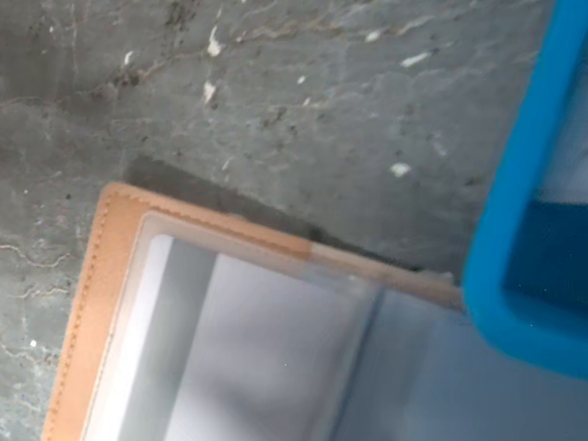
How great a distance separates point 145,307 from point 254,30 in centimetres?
8.2

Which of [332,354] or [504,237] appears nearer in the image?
[504,237]

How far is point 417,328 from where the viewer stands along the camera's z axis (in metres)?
0.13

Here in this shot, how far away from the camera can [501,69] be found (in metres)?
0.14

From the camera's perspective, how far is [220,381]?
5.36 inches

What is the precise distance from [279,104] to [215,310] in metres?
0.06

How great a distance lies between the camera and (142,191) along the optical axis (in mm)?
144

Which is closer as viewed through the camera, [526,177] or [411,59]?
[526,177]

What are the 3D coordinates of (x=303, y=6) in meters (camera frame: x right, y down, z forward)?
(0.001, -0.055, 0.144)

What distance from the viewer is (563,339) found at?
96 millimetres

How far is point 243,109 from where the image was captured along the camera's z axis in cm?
14.4

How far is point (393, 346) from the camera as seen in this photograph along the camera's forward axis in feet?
0.44

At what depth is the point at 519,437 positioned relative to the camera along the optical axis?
130 millimetres

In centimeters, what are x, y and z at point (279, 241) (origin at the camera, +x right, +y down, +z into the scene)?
(-0.5, 0.5, 13.9)

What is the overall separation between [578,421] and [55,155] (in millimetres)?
152

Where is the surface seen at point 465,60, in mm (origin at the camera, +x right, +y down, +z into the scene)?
(38, -36, 139)

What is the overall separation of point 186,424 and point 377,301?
61mm

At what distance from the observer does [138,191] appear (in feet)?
0.47

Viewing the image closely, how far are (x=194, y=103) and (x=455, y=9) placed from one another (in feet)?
0.22

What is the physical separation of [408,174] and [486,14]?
1.52 inches

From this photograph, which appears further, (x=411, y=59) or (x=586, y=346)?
(x=411, y=59)
